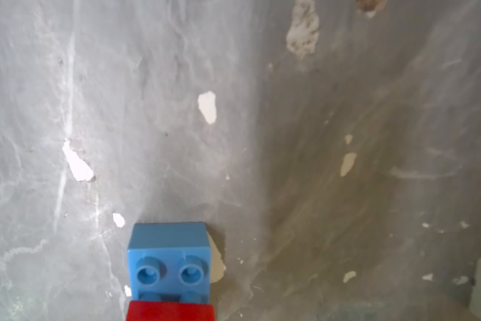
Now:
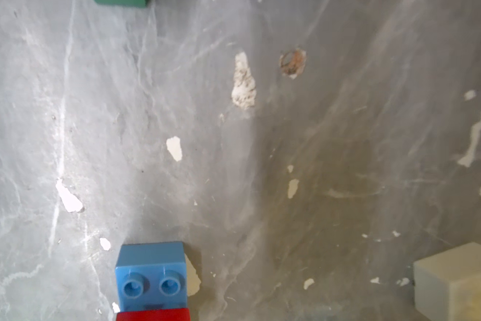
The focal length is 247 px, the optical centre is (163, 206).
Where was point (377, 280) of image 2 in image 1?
[430, 276]
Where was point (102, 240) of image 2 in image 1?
[115, 216]
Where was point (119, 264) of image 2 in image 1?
[132, 247]
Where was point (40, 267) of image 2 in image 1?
[44, 242]
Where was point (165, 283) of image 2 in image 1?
[186, 271]
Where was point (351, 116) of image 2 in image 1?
[437, 73]
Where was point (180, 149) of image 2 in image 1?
[214, 108]
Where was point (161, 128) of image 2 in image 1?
[193, 80]
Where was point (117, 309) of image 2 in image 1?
[130, 294]
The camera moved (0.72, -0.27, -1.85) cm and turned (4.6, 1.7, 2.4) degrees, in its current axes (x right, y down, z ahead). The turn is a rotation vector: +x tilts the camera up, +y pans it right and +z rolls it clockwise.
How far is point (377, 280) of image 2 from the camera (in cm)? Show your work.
In image 1: (430, 276)
Lens distortion: small
Without the rotation = (430, 276) rotated by (-4.6, -1.7, -2.4) degrees = (424, 284)
Parallax in x = 424 - 377 = 47 px
Pixels from centre = 424 - 163 = 261 px
Depth = (focal length · move right - pixels from centre · move ahead) / parallax = (247 · 0.72 - 261 · (-1.85)) / 47 = (177.84 - (-482.85)) / 47 = 660.69 / 47 = 14.1 cm
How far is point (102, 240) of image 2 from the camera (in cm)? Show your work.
In image 1: (115, 216)
Lens distortion: small
Without the rotation = (115, 216) rotated by (-4.6, -1.7, -2.4) degrees = (108, 238)
Parallax in x = 108 - 102 = 6 px, too small to triangulate
Estimated depth ≈ 12.5 cm
